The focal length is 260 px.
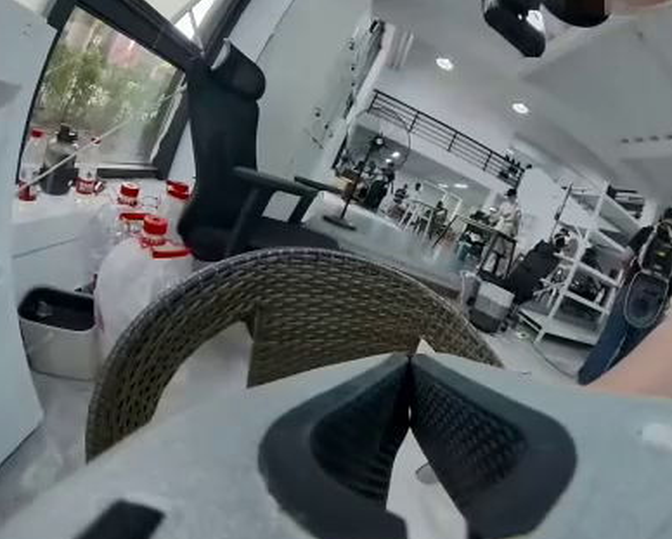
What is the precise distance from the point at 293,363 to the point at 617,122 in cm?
395.2

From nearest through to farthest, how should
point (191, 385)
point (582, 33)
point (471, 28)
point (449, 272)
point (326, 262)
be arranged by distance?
point (326, 262)
point (191, 385)
point (582, 33)
point (471, 28)
point (449, 272)

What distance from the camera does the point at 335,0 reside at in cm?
105.9

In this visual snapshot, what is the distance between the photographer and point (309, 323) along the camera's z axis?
425mm

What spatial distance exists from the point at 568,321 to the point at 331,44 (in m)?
4.42

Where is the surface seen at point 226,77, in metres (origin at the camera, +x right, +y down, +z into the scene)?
(-0.475, -0.721, 0.874)

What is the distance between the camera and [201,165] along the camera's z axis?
0.86 meters

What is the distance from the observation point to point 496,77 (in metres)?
2.06

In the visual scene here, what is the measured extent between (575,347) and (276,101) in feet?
13.63

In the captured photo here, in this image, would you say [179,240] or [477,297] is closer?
[179,240]

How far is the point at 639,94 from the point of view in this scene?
1070 mm

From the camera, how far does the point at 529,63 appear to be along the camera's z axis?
1.69m

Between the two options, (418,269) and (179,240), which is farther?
(418,269)

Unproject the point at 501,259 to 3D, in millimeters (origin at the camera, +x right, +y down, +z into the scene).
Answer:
(2039, -79, 2848)

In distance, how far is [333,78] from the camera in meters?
1.30

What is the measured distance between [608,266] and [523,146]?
3.07 metres

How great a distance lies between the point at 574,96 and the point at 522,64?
76.8 cm

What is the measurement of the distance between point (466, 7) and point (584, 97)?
171.9 centimetres

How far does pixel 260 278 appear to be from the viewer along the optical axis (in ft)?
1.22

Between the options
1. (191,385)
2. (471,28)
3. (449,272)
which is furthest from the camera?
(449,272)

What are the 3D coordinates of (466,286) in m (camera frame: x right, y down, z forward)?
(1.415, 0.226, 2.658)

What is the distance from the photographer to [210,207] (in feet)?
3.02

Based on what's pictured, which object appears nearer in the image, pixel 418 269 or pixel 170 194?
pixel 170 194
